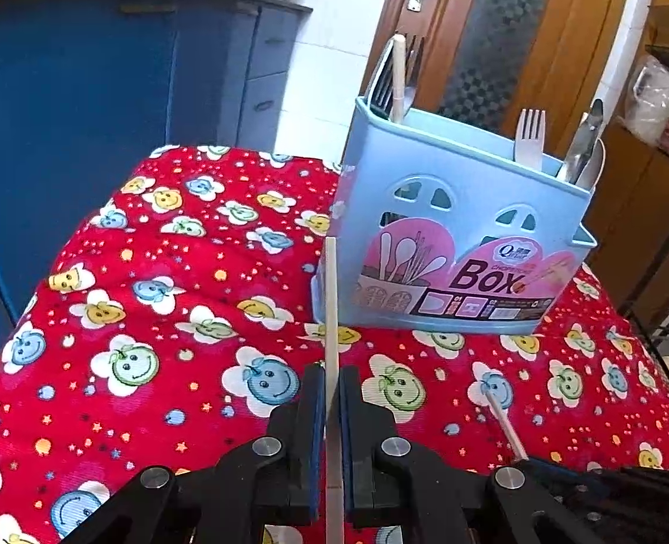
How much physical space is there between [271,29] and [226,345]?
3.638 feet

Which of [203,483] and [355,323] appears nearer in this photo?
[203,483]

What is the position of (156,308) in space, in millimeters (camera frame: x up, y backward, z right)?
(-23, -216, -116)

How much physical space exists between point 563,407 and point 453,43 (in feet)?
4.299

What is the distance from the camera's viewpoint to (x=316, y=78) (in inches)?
50.41

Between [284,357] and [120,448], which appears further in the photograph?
[284,357]

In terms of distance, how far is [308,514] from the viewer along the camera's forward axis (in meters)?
0.064

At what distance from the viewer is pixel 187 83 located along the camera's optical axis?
2.227 feet

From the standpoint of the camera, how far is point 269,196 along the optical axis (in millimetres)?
364

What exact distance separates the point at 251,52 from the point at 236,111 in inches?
7.42

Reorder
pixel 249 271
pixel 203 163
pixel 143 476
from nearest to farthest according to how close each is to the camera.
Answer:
1. pixel 143 476
2. pixel 249 271
3. pixel 203 163

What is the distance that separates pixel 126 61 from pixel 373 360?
603mm

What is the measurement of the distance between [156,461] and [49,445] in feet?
0.192

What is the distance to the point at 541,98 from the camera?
1117 mm

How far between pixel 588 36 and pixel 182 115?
1.419 metres

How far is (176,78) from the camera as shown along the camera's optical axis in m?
0.625

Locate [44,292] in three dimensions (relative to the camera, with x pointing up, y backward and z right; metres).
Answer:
(-0.013, -0.193, -0.201)

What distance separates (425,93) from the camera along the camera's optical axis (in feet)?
4.042

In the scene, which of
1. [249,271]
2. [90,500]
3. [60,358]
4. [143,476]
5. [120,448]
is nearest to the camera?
[143,476]

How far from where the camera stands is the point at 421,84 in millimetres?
1214

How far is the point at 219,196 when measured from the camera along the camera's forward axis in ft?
1.124

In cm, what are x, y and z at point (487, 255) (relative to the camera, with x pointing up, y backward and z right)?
(1.0, -20.0, 9.0)

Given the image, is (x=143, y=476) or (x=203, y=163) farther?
(x=203, y=163)
